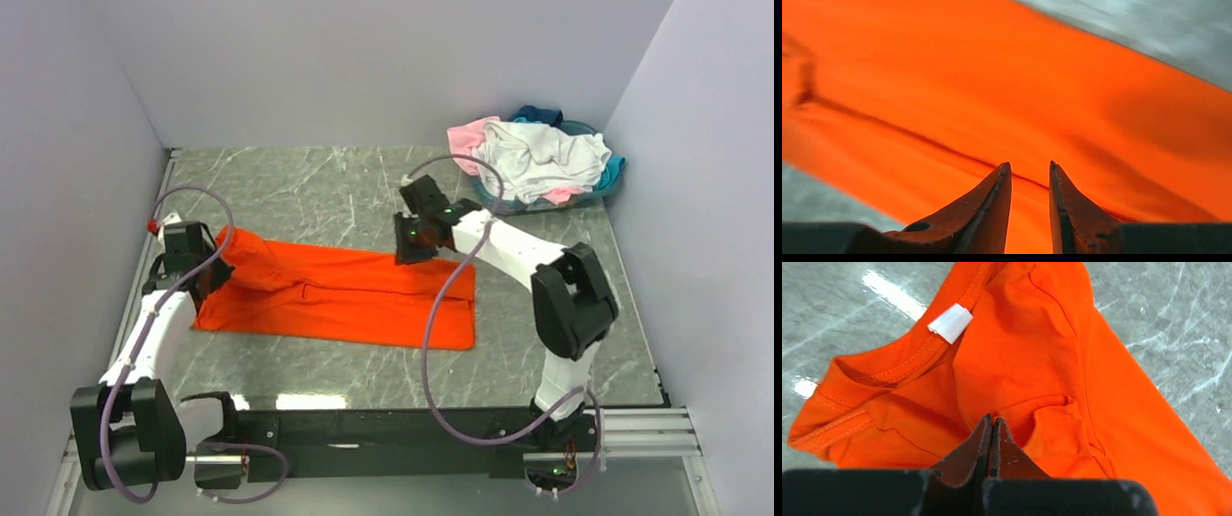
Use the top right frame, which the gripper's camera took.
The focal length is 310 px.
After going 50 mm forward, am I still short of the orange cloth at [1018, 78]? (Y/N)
Y
